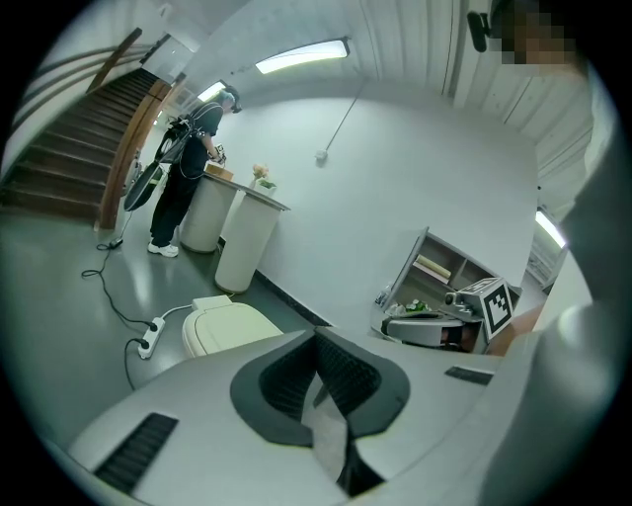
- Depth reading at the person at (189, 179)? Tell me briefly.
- Measured from the camera, the person at (189, 179) is 934 millimetres away.
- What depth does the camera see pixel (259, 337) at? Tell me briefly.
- Pixel (259, 337) is at a depth of 318 millimetres.
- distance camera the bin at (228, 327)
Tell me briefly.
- From the viewpoint of this photo, the bin at (228, 327) is 295 millimetres away.
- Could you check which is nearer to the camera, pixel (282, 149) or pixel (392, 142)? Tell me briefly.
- Measured from the camera, the closer of pixel (282, 149) and pixel (392, 142) is pixel (392, 142).
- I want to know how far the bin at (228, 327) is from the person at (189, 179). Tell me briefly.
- Taking depth into account, the bin at (228, 327) and the person at (189, 179) are 1321 millimetres apart.
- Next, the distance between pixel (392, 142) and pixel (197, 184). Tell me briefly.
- From pixel (392, 142) to pixel (197, 184) it is 1752 millimetres.
